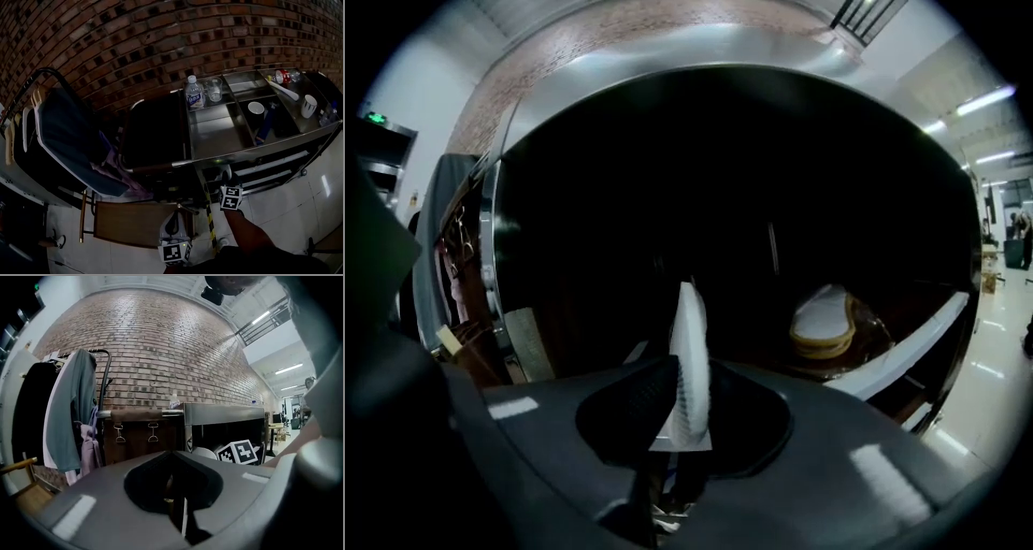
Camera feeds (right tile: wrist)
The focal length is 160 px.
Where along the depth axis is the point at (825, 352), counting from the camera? 135 millimeters
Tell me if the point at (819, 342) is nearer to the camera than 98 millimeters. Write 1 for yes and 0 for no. 0
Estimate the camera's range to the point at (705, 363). 94 millimeters
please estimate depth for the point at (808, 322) 176 millimeters
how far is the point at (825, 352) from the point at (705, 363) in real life 145 millimeters
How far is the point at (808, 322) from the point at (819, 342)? 38 millimeters
